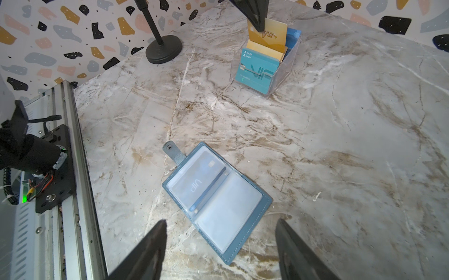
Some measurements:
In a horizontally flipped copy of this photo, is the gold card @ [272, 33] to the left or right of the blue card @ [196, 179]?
Left.
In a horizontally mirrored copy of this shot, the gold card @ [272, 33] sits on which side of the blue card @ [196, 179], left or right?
Left.
